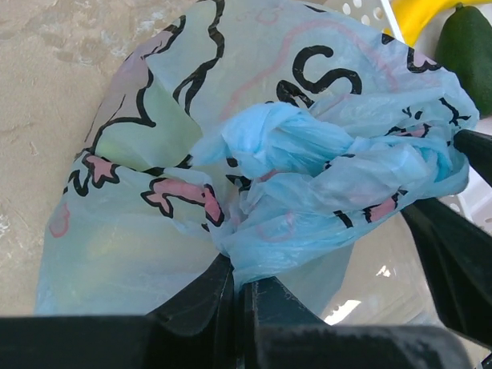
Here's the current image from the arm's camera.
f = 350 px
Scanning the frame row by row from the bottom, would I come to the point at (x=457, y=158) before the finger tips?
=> No.
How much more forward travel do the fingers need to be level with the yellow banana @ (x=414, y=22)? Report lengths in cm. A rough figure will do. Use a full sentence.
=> Depth-wise, along the approach, the yellow banana @ (x=414, y=22) lies in front of the fingers by 22 cm.
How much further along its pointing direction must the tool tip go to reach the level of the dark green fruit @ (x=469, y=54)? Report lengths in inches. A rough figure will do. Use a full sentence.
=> Looking down the gripper's axis, the fingertips are behind the dark green fruit @ (x=469, y=54) by 8 in.
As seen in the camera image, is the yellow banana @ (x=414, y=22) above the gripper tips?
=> Yes.
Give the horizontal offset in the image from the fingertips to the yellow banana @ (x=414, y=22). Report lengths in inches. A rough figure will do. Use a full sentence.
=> The horizontal offset in the image from the tool tip to the yellow banana @ (x=414, y=22) is 5 in to the right.
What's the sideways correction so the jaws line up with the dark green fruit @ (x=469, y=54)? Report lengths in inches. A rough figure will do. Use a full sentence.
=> The lateral move that lines the hand up with the dark green fruit @ (x=469, y=54) is 7 in to the right.
